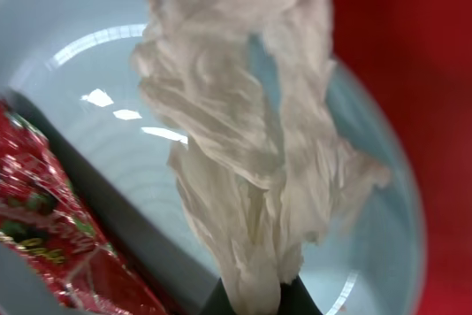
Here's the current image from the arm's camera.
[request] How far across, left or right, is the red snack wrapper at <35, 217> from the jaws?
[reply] 9.5 cm to the left
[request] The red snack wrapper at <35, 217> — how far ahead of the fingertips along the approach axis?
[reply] 2.7 cm
